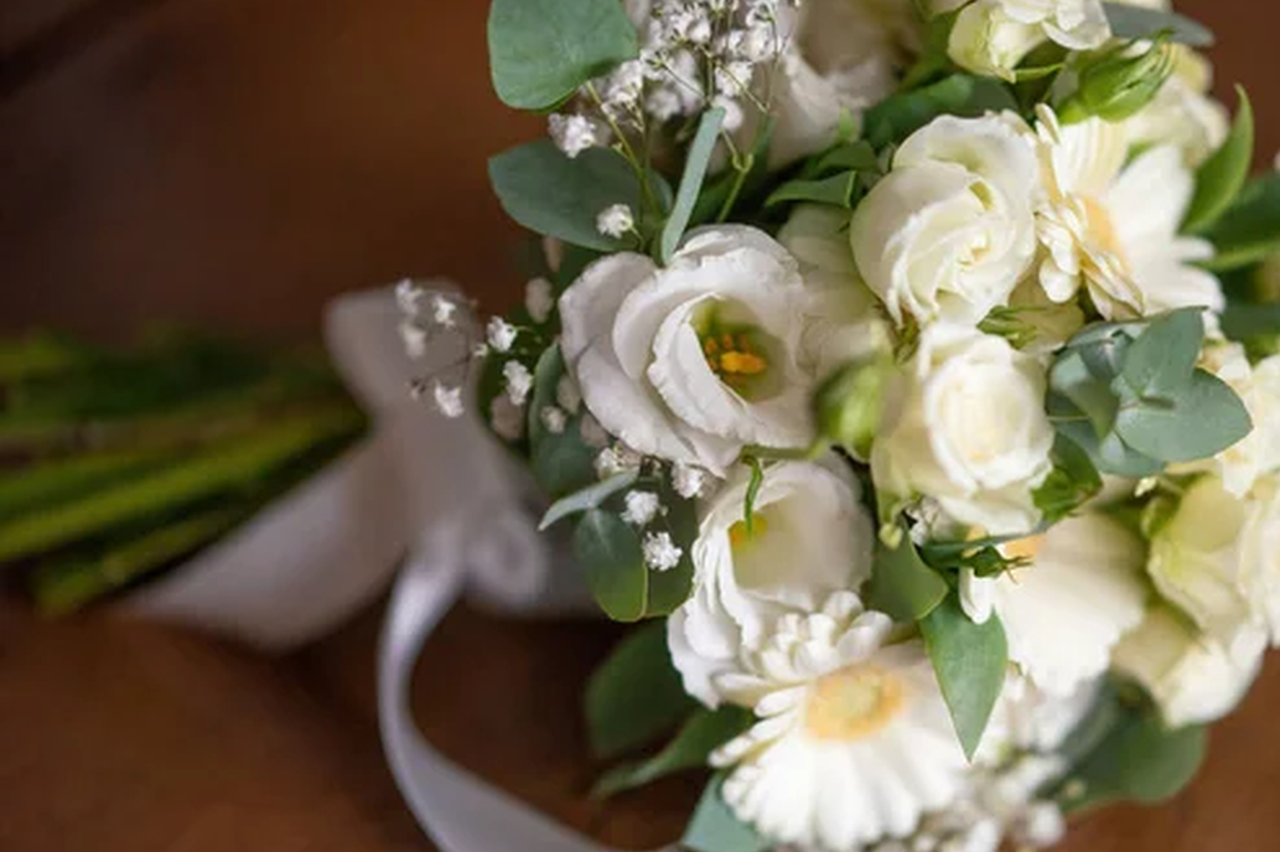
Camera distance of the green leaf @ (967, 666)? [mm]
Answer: 607 millimetres
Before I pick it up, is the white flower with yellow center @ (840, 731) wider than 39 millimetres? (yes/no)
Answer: yes
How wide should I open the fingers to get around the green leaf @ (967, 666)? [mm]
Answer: 20 millimetres
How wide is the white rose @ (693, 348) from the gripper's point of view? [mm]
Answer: 66 millimetres
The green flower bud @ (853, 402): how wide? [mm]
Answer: 16 millimetres
